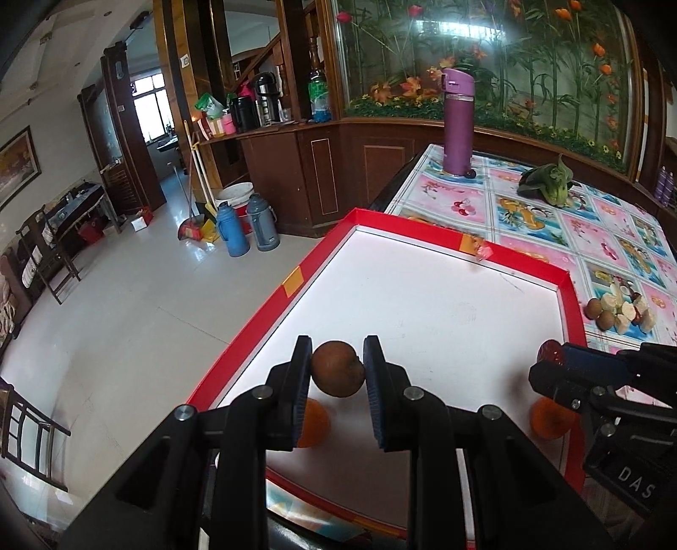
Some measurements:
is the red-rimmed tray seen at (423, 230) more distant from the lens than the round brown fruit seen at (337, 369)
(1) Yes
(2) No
1

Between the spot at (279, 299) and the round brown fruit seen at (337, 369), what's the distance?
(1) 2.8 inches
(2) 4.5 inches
2

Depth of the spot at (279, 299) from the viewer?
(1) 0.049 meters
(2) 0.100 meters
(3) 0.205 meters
3

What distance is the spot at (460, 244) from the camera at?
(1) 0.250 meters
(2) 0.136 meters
1

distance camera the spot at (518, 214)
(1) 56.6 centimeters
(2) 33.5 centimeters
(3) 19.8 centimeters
2

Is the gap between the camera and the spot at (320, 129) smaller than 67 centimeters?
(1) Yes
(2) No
2

